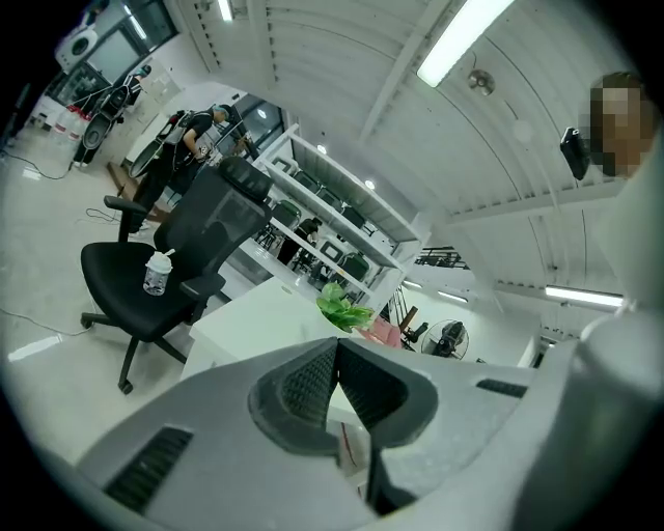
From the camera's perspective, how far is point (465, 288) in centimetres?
387.7

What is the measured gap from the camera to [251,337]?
26.2cm

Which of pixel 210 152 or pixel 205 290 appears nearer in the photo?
pixel 205 290

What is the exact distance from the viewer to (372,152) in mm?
2032

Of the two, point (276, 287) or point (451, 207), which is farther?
point (451, 207)

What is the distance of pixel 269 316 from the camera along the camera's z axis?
1.248 ft

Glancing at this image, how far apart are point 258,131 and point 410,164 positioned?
5780 millimetres

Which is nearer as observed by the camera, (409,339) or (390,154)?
(390,154)

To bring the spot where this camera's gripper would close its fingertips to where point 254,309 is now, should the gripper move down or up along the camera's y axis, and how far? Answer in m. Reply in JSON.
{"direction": "down", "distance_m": 0.069}

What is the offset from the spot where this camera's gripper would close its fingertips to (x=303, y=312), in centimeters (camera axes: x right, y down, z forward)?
(-12.9, 14.5, 47.2)

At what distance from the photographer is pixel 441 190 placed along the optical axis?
1.959 meters

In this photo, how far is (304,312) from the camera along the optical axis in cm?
58.6

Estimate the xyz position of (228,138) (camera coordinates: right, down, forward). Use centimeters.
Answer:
(-331.4, -386.0, 356.2)

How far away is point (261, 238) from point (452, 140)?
14.225 ft

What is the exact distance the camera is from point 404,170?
2.095 metres

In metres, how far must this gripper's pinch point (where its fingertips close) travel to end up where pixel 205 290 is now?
0.509

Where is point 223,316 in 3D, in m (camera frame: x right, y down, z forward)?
(-0.213, 0.107, 0.254)

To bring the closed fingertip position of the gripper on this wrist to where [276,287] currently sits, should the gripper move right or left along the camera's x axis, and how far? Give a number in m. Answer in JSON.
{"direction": "left", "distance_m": 0.251}

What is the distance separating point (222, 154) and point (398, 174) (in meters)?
5.270

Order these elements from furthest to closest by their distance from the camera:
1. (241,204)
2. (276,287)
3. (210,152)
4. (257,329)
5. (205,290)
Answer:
(210,152) > (241,204) > (276,287) > (205,290) > (257,329)

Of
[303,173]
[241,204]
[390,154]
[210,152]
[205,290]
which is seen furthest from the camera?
[210,152]

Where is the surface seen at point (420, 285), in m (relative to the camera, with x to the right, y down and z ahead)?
(3.333, 0.943, 5.590)

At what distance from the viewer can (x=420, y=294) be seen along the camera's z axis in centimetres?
551.6

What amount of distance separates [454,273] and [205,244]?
5.138 m

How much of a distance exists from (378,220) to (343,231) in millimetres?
519

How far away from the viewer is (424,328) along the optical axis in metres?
4.493

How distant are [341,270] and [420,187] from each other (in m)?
1.901
